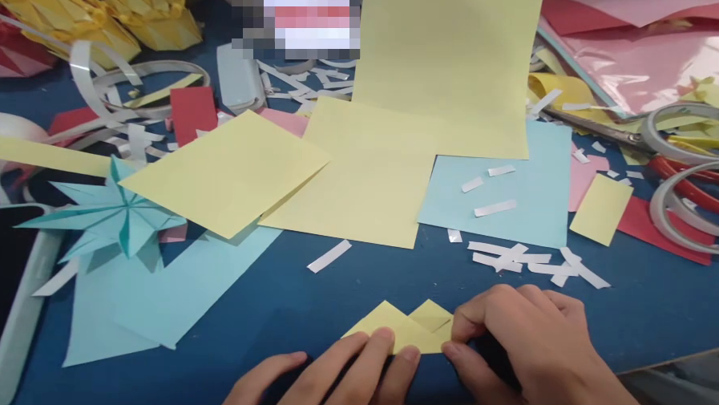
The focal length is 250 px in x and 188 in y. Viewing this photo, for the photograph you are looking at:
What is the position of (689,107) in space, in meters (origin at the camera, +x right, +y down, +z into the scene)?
(0.284, -0.110, 0.194)

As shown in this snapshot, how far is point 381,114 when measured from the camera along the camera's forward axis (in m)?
0.23

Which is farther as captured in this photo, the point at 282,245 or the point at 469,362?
the point at 282,245

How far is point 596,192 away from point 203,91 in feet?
1.10

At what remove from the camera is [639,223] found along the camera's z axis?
15.4 cm

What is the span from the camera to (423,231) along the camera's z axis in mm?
169

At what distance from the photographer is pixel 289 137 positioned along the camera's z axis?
214 mm

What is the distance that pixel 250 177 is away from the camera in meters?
0.19

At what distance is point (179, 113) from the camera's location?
239 mm

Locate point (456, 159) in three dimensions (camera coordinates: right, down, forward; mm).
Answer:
(79, -46, 203)

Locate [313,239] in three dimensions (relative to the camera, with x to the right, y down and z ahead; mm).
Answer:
(-29, 33, 173)

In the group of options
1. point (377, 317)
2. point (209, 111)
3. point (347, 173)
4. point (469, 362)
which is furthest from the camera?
point (209, 111)

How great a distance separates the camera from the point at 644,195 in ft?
0.55

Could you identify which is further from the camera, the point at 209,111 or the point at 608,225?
the point at 209,111

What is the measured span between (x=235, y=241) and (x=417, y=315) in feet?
0.44

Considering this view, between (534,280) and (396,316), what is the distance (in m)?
0.10

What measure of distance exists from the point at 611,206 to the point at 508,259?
10.2 centimetres

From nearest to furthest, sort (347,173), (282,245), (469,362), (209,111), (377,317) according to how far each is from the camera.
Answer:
(469,362)
(377,317)
(282,245)
(347,173)
(209,111)

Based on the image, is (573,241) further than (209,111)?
No

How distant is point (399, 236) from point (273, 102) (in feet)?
0.64

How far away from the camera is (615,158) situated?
19.0cm

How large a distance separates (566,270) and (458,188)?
0.10 metres

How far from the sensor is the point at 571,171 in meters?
0.18
